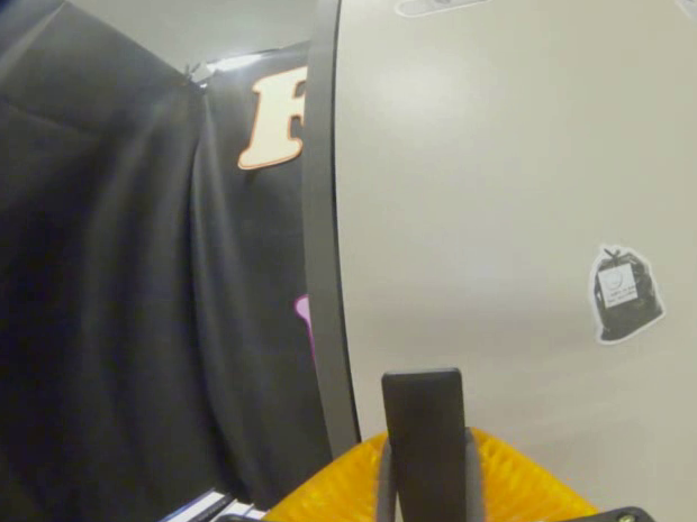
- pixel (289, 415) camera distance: 68 cm
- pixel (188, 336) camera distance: 75 cm
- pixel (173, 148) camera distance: 82 cm
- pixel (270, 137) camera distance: 82 cm
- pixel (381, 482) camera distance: 10 cm
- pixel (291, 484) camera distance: 65 cm
